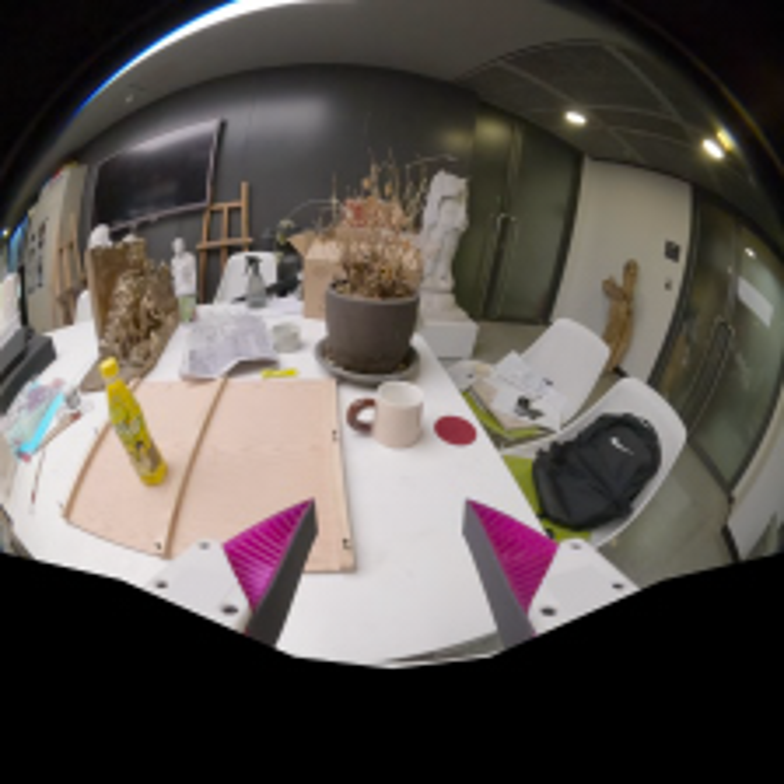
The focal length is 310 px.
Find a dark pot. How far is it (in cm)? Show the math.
Position in the image: (362, 337)
Edges: (327, 329), (411, 336)
Size in the image = sqrt((411 - 327)**2 + (336 - 329)**2) = 84 px
True size ~ 19.5 cm
Depth = focal length * true size / size in the image = 310 * 19.5 / 84 = 72.0 cm
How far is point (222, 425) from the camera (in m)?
0.541
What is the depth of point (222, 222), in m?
2.024
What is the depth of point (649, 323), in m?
2.370
